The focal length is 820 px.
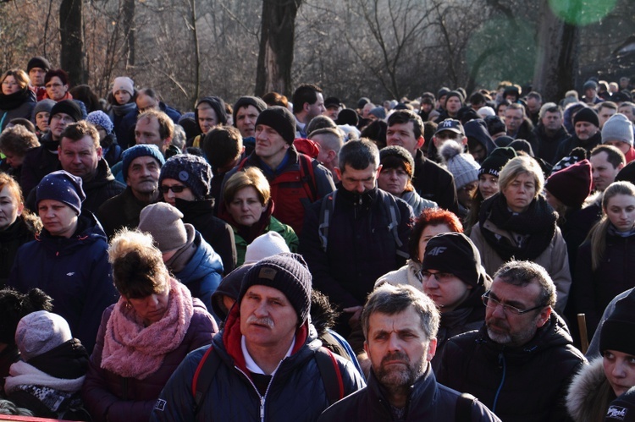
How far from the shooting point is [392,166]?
655 cm

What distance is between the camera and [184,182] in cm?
575

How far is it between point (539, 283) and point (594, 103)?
55.3 feet

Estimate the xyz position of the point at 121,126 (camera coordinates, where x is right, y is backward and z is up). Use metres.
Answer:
(-2.49, -10.37, 1.07)

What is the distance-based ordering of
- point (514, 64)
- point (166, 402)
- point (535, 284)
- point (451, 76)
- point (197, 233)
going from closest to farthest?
point (166, 402), point (535, 284), point (197, 233), point (451, 76), point (514, 64)

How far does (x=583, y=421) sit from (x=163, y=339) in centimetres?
194

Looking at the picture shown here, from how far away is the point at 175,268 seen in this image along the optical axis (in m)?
4.80

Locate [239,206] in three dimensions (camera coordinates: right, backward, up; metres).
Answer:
(-0.57, -5.97, 0.03)

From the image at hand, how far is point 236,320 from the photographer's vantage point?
3492mm

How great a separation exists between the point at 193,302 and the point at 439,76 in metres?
27.5

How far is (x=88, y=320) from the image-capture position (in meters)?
4.98

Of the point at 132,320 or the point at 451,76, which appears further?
the point at 451,76

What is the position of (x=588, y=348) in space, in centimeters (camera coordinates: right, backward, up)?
(159, -482, -81)

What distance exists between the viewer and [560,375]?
3.82 meters

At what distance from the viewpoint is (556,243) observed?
19.9 feet

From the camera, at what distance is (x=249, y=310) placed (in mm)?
3412

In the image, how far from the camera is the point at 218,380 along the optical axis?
11.0 ft

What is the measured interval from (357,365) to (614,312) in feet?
3.83

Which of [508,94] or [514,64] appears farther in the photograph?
[514,64]

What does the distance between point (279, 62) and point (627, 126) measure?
23.7 feet

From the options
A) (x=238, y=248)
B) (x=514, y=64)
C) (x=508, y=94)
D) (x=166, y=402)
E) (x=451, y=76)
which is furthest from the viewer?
(x=514, y=64)

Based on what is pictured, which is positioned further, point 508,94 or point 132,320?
point 508,94

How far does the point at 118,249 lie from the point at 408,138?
4107mm
